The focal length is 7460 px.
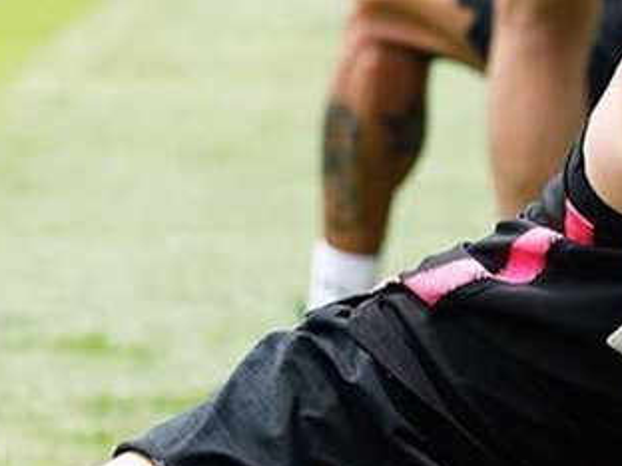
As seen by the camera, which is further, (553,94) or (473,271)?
(553,94)

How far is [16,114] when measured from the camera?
61.4 feet

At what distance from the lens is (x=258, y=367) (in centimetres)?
765

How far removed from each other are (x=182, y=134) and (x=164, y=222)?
2214mm

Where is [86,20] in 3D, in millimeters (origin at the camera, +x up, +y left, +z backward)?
(622, 657, -21881)

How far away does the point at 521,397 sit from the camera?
7372mm

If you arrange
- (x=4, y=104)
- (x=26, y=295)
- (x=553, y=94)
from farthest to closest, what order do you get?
(x=4, y=104)
(x=26, y=295)
(x=553, y=94)

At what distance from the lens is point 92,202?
16.4 m

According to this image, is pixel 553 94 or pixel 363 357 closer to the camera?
pixel 363 357

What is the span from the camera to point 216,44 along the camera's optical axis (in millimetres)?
20981

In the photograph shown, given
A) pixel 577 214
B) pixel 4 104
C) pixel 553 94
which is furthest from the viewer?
pixel 4 104

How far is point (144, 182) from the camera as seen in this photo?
55.5 ft

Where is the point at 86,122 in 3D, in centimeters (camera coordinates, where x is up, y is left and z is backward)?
(27, 55, -1844)

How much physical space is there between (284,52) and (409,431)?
13.2 m

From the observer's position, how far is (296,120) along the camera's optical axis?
1852 centimetres

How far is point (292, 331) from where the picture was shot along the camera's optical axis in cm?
777

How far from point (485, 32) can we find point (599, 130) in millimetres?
4413

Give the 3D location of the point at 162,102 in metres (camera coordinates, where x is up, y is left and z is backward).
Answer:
(0.33, 0.38, -19.05)

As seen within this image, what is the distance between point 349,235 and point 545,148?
0.89 m

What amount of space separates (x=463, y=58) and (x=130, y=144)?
610 cm

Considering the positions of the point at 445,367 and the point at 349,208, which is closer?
the point at 445,367

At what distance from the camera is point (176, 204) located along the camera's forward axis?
53.6 feet

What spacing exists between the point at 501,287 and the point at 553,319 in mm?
95
